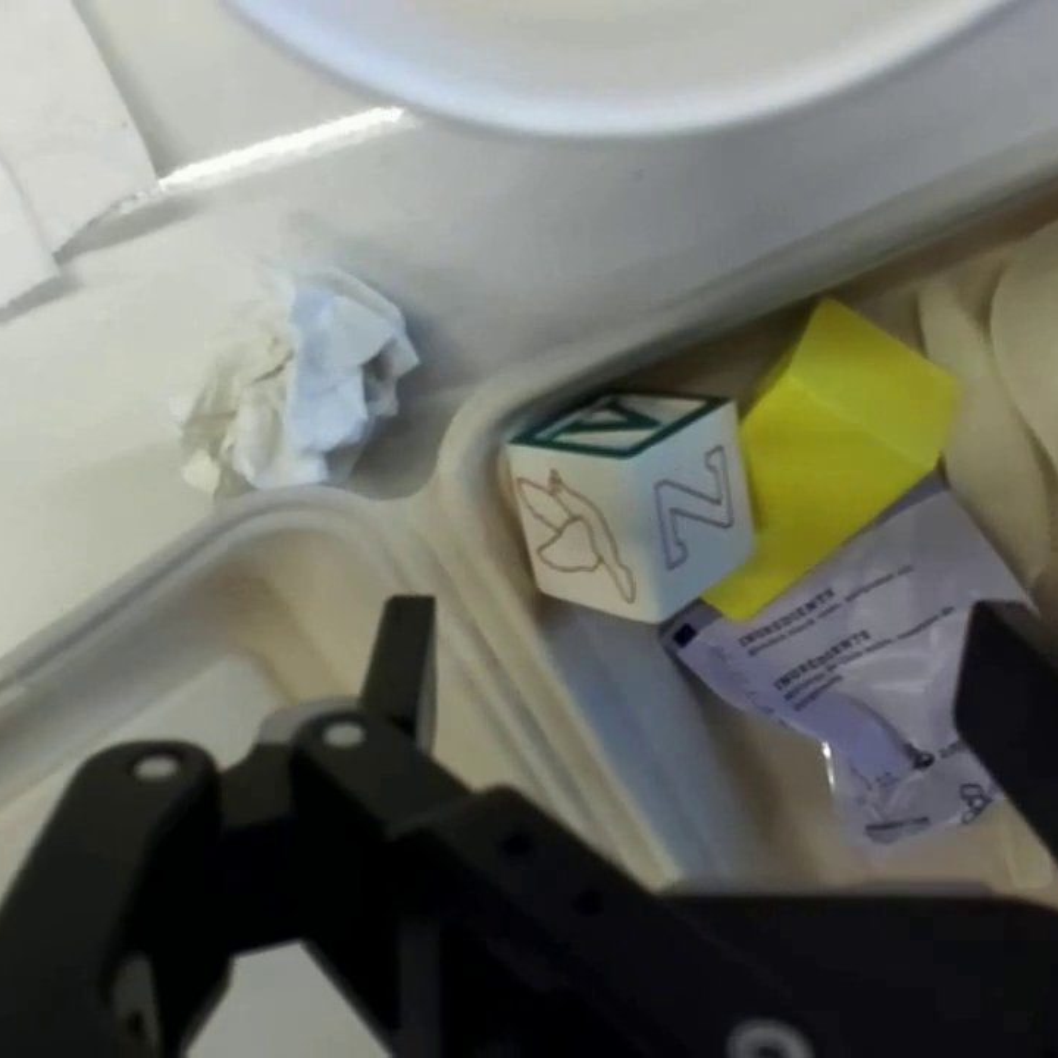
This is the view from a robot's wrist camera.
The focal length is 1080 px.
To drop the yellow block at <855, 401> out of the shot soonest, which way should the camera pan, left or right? left
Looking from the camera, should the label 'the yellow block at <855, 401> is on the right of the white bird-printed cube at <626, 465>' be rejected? no
